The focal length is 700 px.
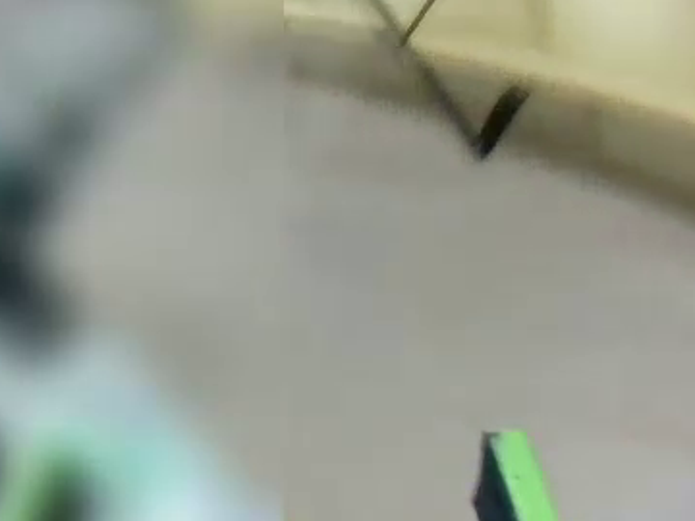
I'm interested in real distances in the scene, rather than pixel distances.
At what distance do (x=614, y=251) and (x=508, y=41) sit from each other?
0.608ft

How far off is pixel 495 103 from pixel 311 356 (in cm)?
30.3

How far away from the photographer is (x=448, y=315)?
58.9cm

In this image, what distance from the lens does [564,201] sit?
0.58 metres

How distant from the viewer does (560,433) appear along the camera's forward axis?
1.610 ft

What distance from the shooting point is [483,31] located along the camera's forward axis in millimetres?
498

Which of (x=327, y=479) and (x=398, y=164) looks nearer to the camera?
(x=327, y=479)

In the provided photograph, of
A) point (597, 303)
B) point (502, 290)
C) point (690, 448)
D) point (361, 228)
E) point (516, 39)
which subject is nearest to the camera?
point (690, 448)

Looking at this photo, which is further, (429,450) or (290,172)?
(290,172)

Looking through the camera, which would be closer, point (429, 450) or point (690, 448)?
point (690, 448)

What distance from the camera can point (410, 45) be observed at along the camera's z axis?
535 mm

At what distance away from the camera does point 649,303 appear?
499 millimetres

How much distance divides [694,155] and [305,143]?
425 mm

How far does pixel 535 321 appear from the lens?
544 millimetres

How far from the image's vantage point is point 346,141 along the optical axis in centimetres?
75.2

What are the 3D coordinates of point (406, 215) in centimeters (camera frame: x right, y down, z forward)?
(5.6, -4.3, 66.2)

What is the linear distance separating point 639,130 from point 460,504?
13.65 inches

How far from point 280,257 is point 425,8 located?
0.991 feet

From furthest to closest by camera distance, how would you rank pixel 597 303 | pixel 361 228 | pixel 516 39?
pixel 361 228, pixel 597 303, pixel 516 39

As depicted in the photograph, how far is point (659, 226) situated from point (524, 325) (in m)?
0.14

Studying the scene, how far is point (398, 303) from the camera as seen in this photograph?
0.62 meters

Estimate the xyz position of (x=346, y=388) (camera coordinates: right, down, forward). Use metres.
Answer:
(0.000, 0.113, 0.609)

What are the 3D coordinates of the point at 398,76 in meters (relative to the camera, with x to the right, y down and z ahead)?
(0.060, -0.204, 0.761)
